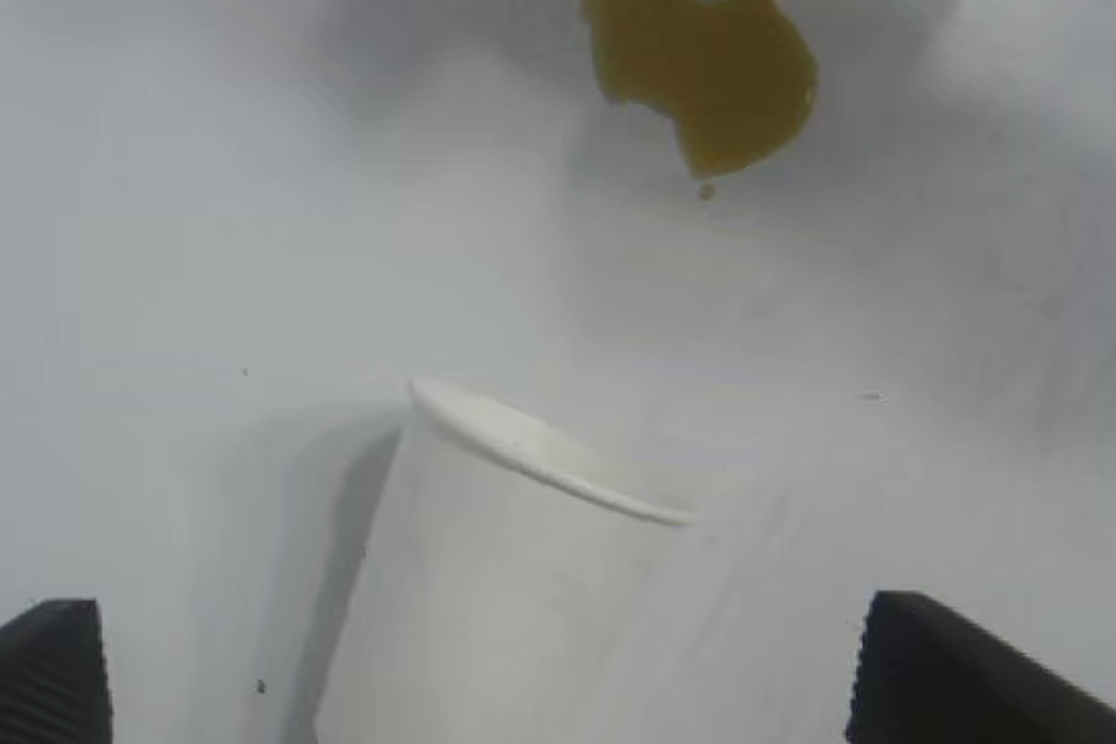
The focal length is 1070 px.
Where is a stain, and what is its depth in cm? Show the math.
Location: (722, 63)
Endpoints: (599, 77), (795, 28)
Size in the image = √((795 − 599)² + (77 − 28)²) = 202 px
Real size ≈ 5.2 cm
Depth = focal length × real size / size in the image = 1070 × 5.2 / 202 = 27.5 cm
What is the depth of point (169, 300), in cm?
28.2
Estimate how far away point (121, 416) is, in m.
0.281
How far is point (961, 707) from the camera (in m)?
0.101
